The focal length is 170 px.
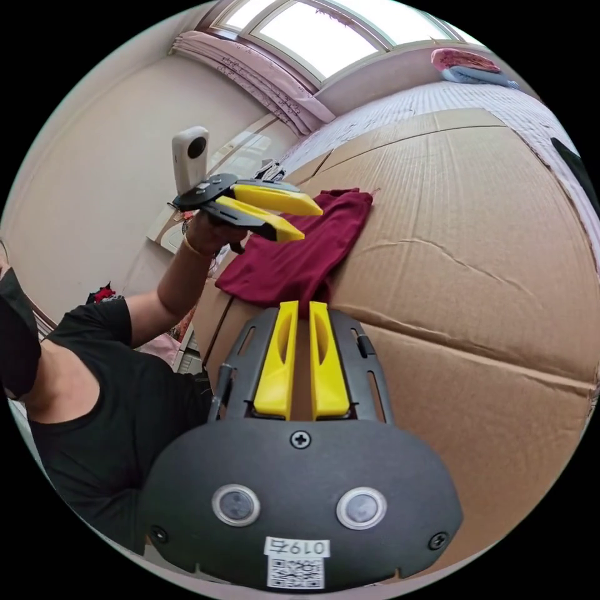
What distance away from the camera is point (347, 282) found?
0.30 meters

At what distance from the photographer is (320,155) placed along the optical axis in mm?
959

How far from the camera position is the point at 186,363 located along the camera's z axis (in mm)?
1578

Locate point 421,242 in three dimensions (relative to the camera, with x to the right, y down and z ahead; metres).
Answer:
(0.195, -0.099, 0.230)

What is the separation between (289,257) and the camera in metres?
0.46

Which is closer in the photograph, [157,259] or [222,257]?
[222,257]

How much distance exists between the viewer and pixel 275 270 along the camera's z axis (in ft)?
1.59

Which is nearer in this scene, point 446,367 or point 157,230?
point 446,367

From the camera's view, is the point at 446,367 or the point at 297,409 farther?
the point at 297,409

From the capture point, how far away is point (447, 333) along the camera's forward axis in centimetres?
15.8

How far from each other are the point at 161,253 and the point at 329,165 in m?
2.16

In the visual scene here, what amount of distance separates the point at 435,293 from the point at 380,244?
14.5 cm

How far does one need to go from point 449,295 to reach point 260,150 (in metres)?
3.25

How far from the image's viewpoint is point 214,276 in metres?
1.19

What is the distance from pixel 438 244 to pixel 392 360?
0.19 m

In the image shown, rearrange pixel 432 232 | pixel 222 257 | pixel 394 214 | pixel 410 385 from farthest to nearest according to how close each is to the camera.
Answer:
1. pixel 222 257
2. pixel 394 214
3. pixel 432 232
4. pixel 410 385

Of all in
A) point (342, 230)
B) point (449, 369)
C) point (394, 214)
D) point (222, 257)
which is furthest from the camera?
point (222, 257)

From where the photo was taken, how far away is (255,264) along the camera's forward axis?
63.2 centimetres

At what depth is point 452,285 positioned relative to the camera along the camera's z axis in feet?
0.57

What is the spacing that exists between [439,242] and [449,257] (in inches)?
1.41

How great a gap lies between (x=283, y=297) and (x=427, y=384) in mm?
300

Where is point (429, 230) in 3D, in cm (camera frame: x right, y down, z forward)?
(21.3, -12.1, 22.7)

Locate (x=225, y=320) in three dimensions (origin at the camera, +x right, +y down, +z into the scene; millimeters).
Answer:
(-311, 64, 688)
